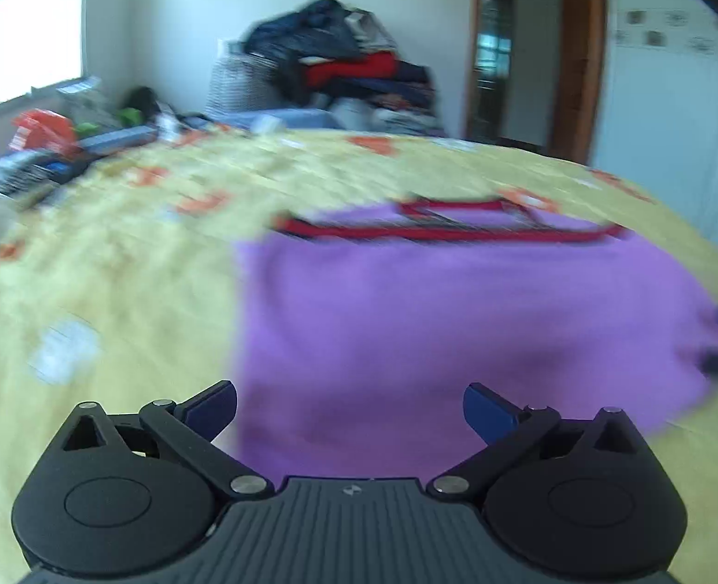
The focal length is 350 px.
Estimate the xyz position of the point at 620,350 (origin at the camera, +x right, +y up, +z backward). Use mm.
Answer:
(182, -38, -187)

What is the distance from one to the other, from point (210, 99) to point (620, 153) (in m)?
2.129

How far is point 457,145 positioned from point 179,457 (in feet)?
2.348

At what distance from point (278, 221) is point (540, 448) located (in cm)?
28.2

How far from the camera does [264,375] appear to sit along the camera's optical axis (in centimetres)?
16.9

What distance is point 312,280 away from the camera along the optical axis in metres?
0.235

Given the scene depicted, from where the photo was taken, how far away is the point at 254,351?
0.184m

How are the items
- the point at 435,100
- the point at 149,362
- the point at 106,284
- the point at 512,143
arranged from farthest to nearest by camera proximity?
the point at 512,143, the point at 435,100, the point at 106,284, the point at 149,362

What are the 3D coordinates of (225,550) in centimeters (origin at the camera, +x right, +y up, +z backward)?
(-2.1, -4.1, -4.0)

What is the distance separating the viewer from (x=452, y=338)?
194 mm

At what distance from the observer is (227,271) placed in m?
0.254

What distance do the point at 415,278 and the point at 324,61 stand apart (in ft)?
6.153

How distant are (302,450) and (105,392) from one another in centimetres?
12.5

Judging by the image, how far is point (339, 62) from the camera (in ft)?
5.285

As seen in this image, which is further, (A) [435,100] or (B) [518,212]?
(A) [435,100]

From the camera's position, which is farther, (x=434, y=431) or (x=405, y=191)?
(x=405, y=191)

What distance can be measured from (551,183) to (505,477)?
1.834 feet

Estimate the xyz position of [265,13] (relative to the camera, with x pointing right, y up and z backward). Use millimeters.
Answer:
(-647, 1982, -1779)

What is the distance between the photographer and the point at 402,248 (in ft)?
0.906

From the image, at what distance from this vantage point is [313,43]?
1.538m

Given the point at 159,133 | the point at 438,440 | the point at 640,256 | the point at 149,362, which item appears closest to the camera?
the point at 438,440

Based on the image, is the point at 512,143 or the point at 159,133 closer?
the point at 159,133

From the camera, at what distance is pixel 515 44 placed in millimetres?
2867
